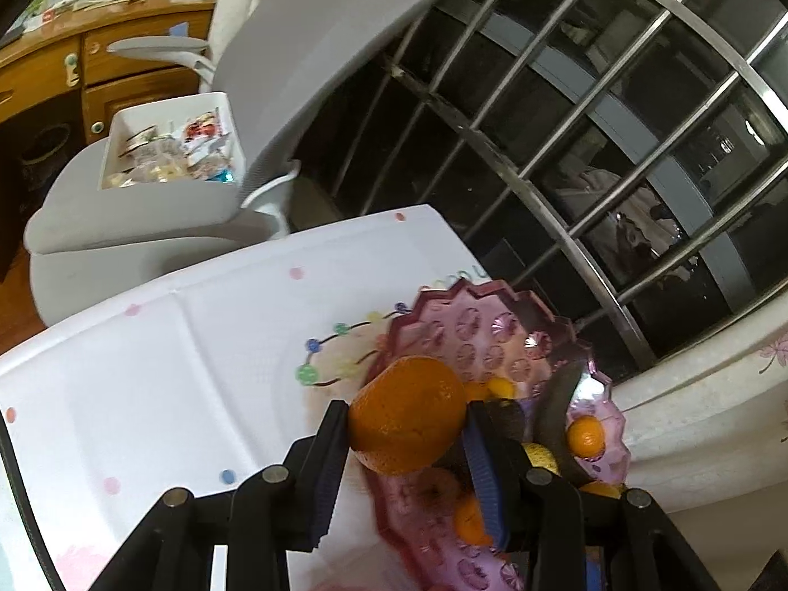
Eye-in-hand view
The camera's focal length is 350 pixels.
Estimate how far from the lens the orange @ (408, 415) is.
0.103 m

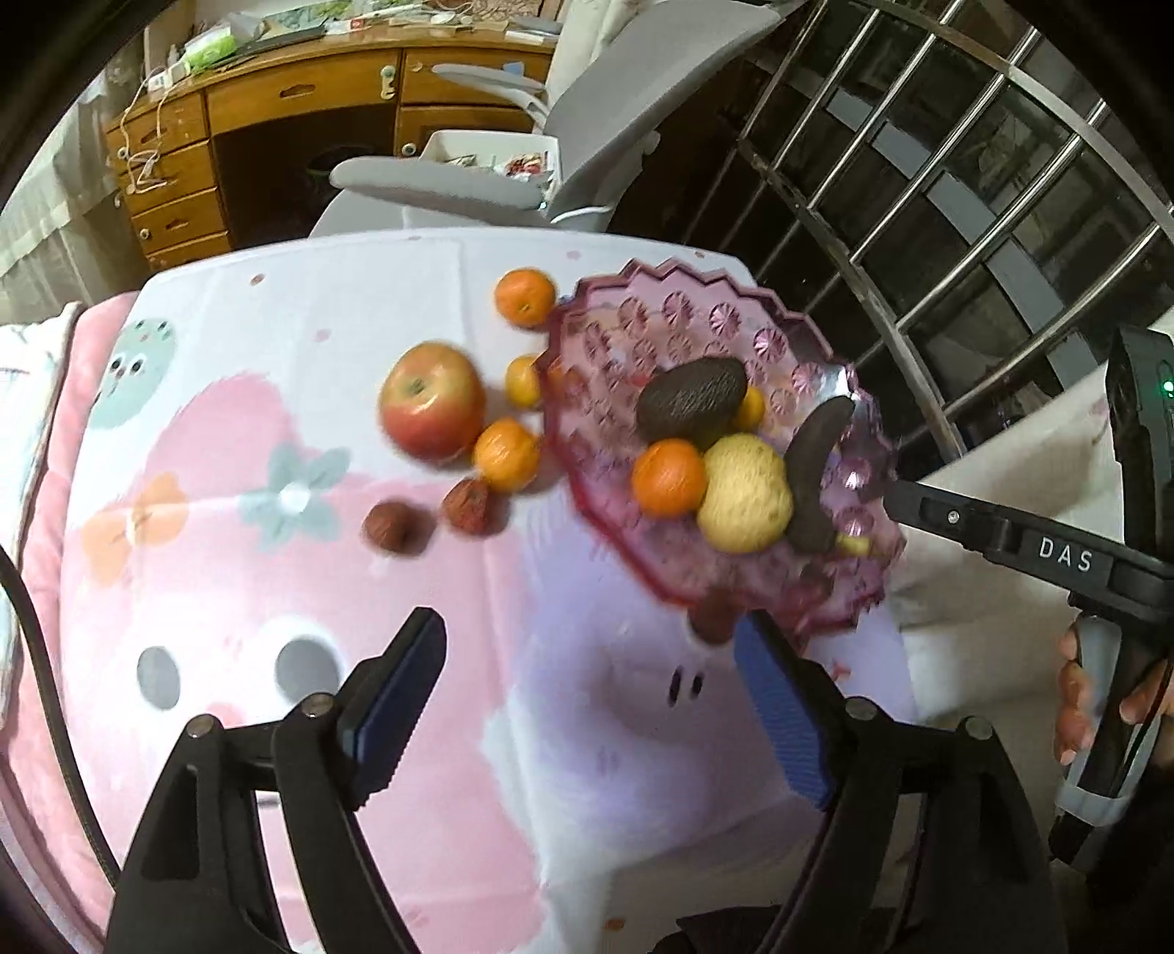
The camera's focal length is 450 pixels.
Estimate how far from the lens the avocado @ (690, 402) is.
0.260 m

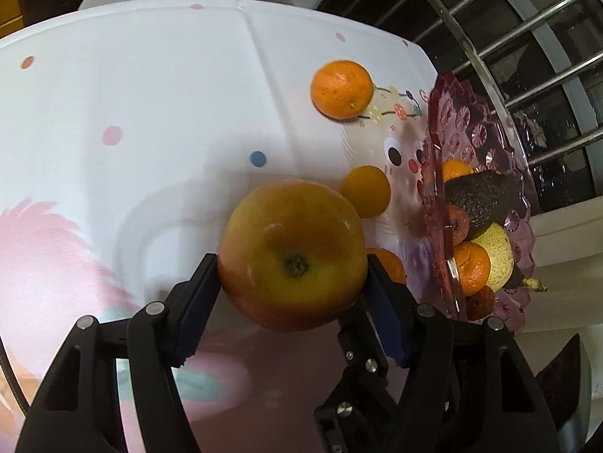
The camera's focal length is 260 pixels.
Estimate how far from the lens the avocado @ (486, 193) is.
0.160 m

